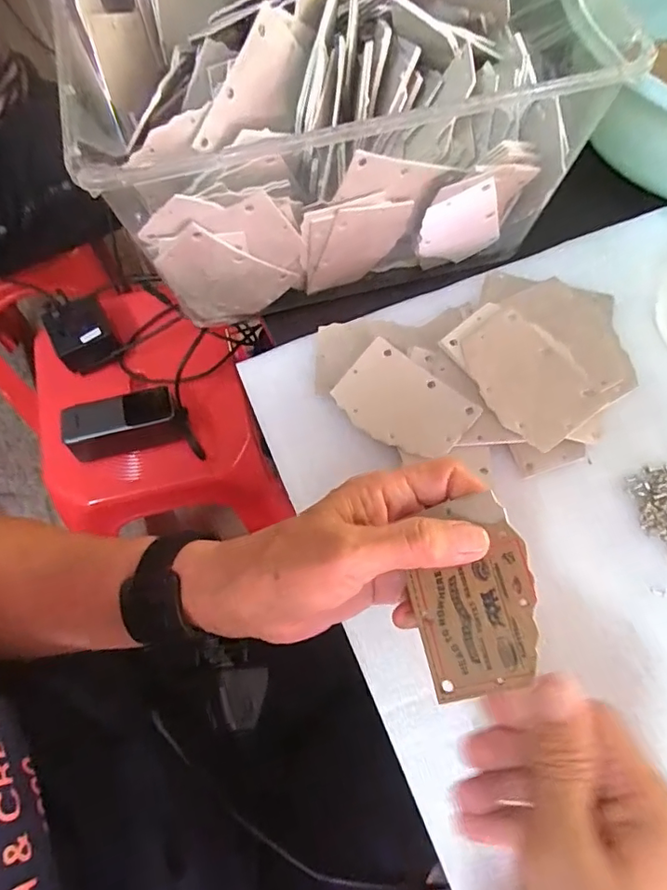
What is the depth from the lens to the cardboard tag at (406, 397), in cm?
33.7
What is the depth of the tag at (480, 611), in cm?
23.6
